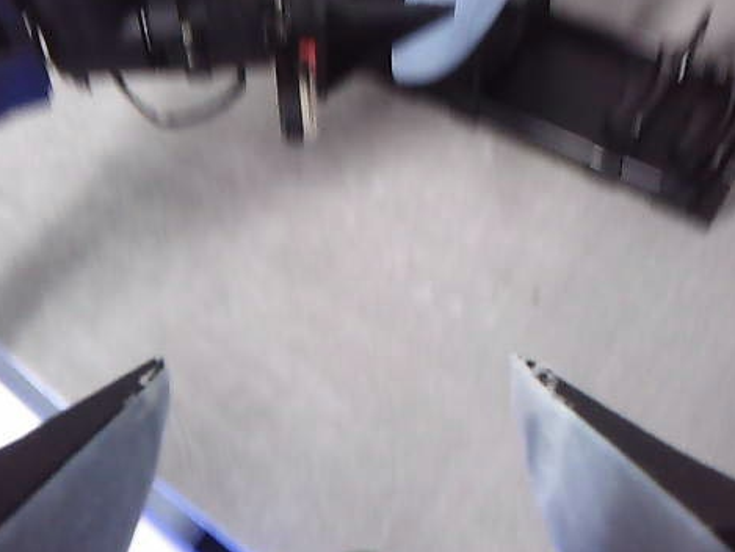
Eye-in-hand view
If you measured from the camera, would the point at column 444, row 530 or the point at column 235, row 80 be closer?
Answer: The point at column 444, row 530 is closer.
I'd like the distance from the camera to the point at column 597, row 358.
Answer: Its depth is about 47.4 centimeters.
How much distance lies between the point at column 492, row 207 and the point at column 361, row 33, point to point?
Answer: I get 18.8 centimeters.
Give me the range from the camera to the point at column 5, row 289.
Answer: Looks like 59.2 centimeters.
